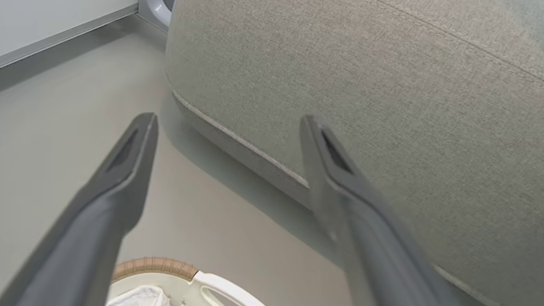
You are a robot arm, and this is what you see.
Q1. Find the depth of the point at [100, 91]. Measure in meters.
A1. 0.567

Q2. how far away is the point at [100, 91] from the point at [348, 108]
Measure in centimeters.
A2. 43.5

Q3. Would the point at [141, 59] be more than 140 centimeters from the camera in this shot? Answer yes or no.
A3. No.

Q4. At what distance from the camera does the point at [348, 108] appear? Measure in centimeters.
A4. 34.1

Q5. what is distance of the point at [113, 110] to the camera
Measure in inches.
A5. 21.7

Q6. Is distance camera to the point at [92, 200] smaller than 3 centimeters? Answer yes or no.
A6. No.

